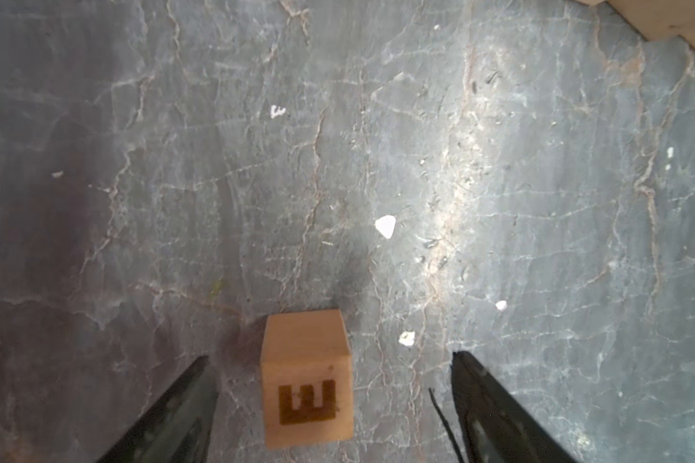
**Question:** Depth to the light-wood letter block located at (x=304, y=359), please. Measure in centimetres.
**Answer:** 10.0 centimeters

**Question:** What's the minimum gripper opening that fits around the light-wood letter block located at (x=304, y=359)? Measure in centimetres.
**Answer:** 2.8 centimeters

